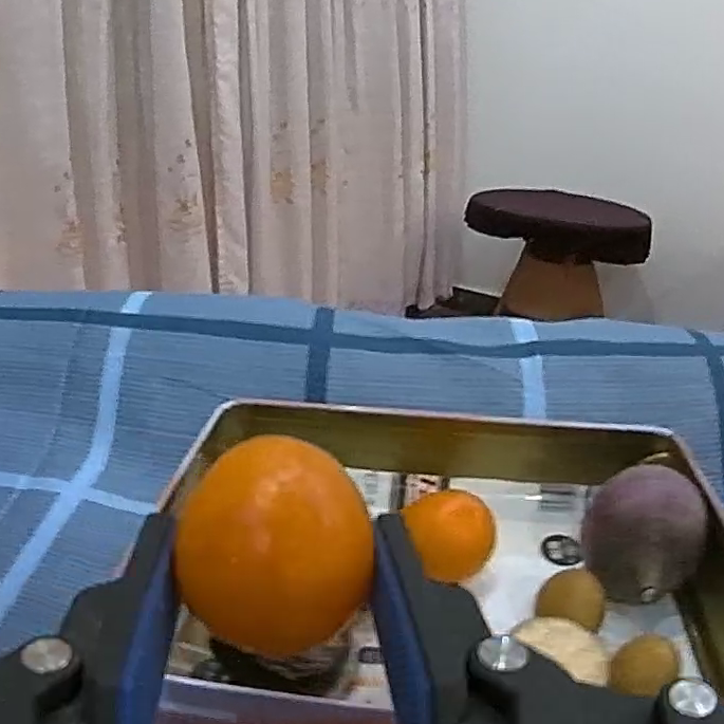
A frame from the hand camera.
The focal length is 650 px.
Judging by the photo, is the smooth orange citrus fruit at (274,555) more to the left or more to the right than the purple rounded fruit at (644,526)? Answer: left
If someone dragged the purple rounded fruit at (644,526) to the smooth orange citrus fruit at (274,555), would that drag bring the object closer to the camera or farther from it? Answer: closer
Looking at the gripper camera image, is the smooth orange citrus fruit at (274,555) wider than 4.6 cm? Answer: no
